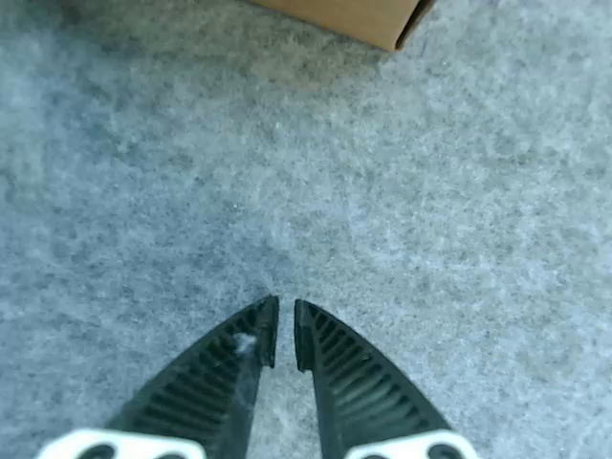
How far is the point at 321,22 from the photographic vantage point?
0.141 meters

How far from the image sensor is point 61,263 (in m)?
0.127

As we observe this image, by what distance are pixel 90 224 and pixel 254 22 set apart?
0.082m

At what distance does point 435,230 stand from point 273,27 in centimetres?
8.5

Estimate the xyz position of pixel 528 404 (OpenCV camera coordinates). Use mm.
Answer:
(67, 56, 139)

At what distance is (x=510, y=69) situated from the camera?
149mm

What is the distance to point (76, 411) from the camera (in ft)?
0.402

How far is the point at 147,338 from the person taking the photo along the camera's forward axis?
12.7 cm

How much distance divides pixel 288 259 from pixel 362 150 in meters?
0.043

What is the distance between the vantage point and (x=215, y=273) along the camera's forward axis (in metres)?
0.131

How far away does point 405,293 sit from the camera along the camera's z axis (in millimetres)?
138

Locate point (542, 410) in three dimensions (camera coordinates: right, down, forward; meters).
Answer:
(0.072, 0.058, 0.139)

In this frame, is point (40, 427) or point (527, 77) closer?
point (40, 427)

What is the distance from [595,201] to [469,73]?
0.061 metres

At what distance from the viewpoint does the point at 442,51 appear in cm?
14.6

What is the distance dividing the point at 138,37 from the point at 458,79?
0.345 ft

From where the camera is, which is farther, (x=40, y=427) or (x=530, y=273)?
(x=530, y=273)

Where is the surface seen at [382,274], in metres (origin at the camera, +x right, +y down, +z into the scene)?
(0.020, 0.014, 0.137)

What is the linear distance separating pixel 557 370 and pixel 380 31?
12.3 cm

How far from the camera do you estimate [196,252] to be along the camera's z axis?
131 mm
